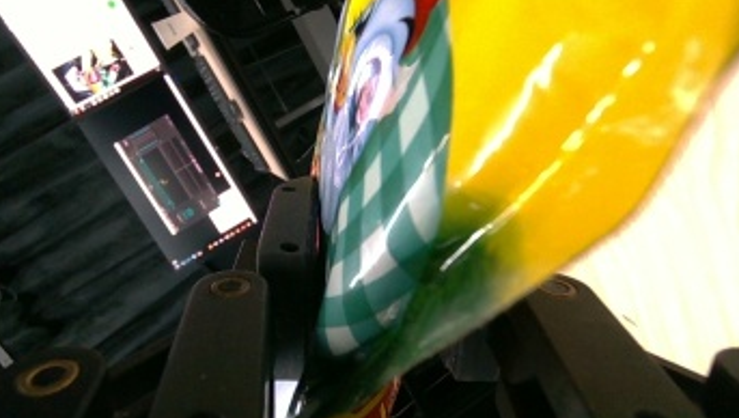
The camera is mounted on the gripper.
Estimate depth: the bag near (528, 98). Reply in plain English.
Roughly 2.0 inches.
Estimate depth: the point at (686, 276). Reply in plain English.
Roughly 13.8 inches.
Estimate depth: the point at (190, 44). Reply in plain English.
Roughly 55.5 inches.
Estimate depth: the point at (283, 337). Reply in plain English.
Roughly 3.4 inches.
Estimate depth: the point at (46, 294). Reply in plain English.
Roughly 73.7 inches.
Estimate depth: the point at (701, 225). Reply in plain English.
Roughly 12.4 inches.
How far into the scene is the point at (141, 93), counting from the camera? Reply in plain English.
59.8 inches from the camera.
